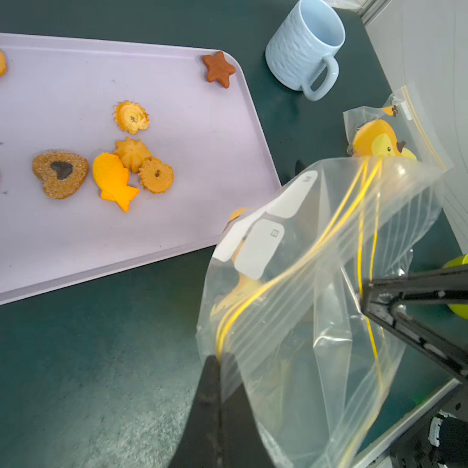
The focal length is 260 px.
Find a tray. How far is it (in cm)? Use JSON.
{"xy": [13, 244], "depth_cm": 24.8}
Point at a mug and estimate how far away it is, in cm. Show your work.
Location: (306, 41)
Edges: (280, 26), (338, 67)
Apparent size = √((338 − 280)² + (67 − 26)²) = 71 px
Actual size ≈ 11.0 cm
Depth = focal length × actual size / apparent size = 260 × 11.0 / 71 = 40.3 cm
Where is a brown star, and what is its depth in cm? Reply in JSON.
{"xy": [220, 69], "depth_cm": 38.4}
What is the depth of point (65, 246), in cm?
26.4
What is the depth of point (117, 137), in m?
0.314
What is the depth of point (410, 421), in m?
0.373
